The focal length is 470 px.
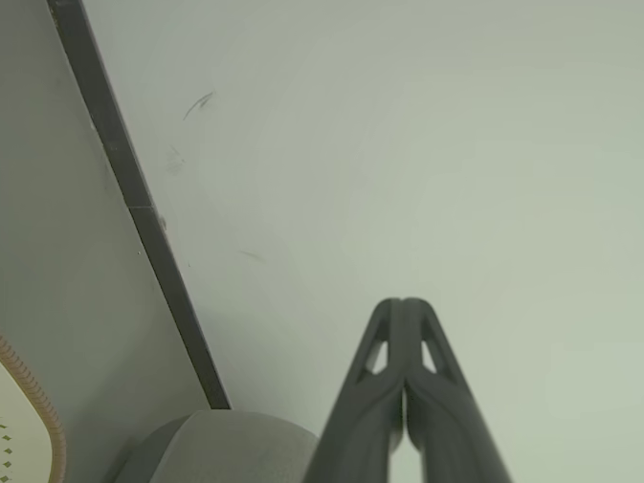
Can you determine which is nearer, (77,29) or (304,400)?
(77,29)

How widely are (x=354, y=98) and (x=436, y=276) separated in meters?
0.34

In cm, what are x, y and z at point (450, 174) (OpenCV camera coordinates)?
(20.2, -10.4, 71.5)

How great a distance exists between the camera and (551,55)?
599 mm

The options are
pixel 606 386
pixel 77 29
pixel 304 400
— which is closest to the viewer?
pixel 77 29

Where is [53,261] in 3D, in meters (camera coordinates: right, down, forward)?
(-0.373, 0.029, 0.729)

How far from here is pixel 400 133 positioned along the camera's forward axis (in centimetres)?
70.1

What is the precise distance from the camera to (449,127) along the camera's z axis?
680 mm

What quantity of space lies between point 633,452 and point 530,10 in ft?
3.12

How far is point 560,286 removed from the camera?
763 mm

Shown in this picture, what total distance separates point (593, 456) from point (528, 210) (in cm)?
64.8

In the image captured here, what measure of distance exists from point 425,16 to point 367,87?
125mm

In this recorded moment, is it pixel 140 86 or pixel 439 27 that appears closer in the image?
pixel 439 27

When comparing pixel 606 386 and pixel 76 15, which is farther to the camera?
pixel 606 386

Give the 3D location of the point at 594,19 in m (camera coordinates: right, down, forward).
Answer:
(0.358, -0.296, 0.562)

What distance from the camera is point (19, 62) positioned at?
2.201 feet

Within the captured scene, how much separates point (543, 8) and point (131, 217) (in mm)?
743

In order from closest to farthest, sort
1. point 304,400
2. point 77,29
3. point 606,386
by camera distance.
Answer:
point 77,29 < point 606,386 < point 304,400

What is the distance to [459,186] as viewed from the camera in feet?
2.36

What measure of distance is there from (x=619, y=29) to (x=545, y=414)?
75.1cm

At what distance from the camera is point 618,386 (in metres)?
0.84

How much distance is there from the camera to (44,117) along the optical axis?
71.2cm

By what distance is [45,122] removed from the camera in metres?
0.71
